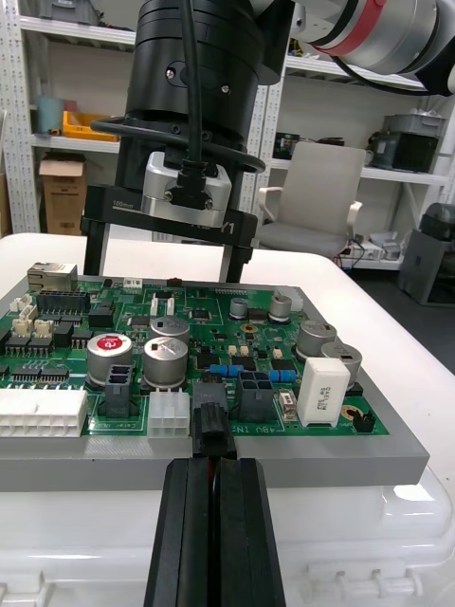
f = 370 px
**Where in 3D space is the harness plug, relative to the camera? Use the camera axes x forward, y right, z up and give the answer in inches.**
(4.3, -0.2, -1.5)

**Report x, y, z in inches for the white header, relative to the camera, with axes x forward, y right, z up.**
(4.9, -0.7, -1.5)

